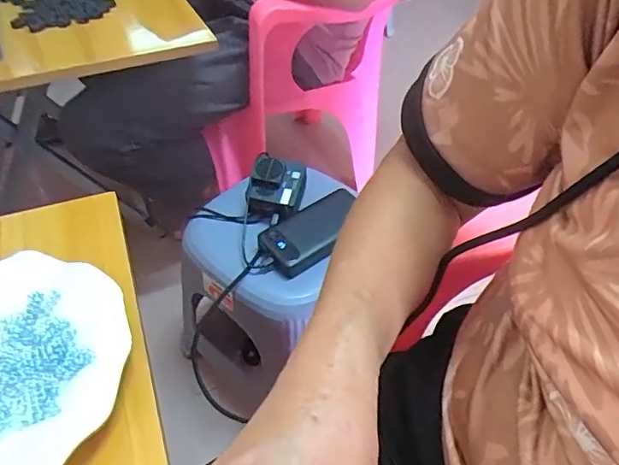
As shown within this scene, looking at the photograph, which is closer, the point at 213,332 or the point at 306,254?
the point at 306,254

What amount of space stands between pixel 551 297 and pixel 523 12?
0.136 meters

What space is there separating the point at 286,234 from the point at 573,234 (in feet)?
1.513

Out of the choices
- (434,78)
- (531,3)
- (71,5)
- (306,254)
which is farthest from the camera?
(71,5)

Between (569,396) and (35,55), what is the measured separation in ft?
2.588

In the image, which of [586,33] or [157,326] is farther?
[157,326]

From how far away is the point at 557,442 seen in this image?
240mm

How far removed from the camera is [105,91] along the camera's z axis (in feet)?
2.302

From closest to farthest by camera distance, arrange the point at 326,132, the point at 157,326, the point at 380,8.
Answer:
1. the point at 380,8
2. the point at 157,326
3. the point at 326,132

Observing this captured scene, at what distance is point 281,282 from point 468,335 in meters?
0.336

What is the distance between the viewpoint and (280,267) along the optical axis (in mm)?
643

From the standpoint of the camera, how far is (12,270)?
14.19 inches

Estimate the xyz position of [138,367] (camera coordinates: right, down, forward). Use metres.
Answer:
(-0.114, 0.090, 0.333)

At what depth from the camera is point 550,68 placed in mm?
234

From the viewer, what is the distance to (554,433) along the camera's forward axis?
24.5cm

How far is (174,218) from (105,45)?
41.5cm

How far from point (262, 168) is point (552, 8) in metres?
0.497

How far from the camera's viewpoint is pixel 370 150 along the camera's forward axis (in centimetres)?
117.2

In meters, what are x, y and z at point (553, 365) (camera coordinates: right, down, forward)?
(0.108, 0.059, 0.220)

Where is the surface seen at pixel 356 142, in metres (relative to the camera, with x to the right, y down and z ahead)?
(0.105, -0.204, 1.123)

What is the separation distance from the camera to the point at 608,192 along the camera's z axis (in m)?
0.202

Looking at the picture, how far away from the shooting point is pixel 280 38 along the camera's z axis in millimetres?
811

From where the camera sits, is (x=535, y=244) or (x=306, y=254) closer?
(x=535, y=244)
